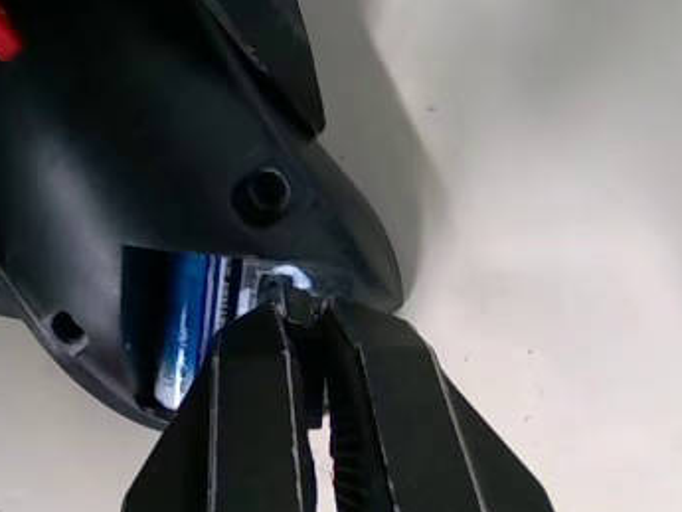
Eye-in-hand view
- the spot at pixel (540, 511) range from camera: 0.067 meters.
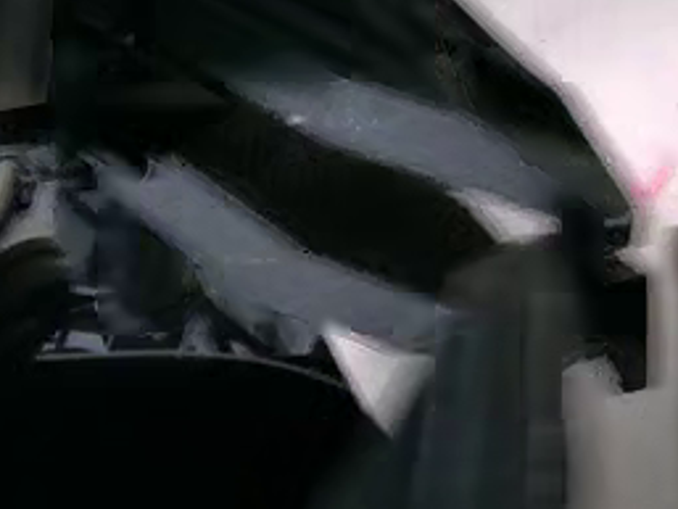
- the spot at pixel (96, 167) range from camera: 0.142 meters.
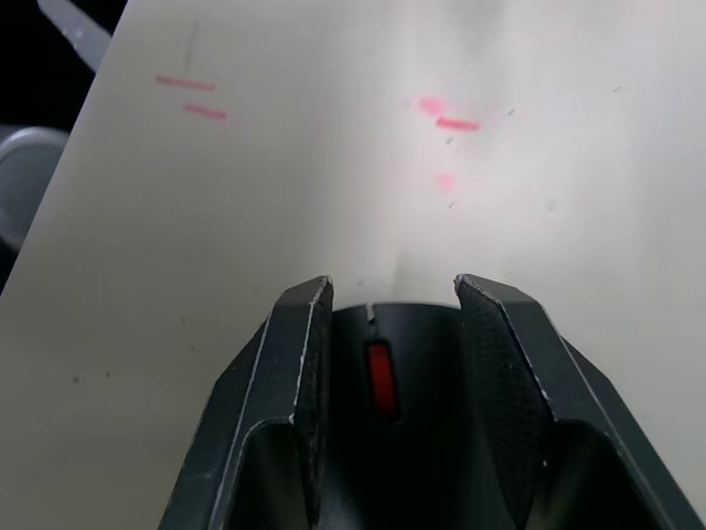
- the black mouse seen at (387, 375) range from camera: 0.093 meters.
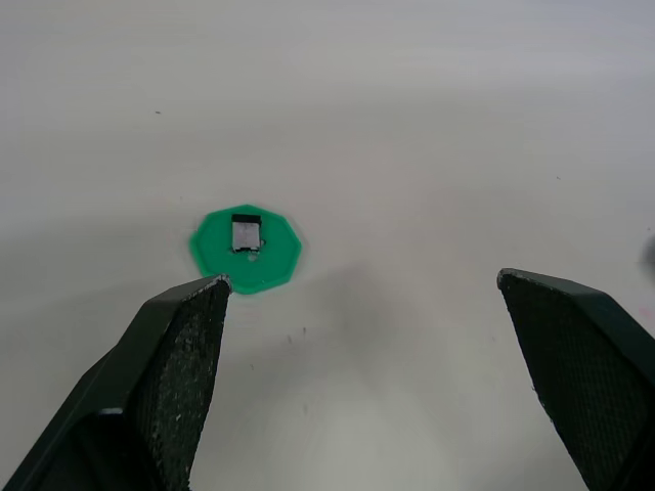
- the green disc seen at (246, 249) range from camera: 0.175 meters.
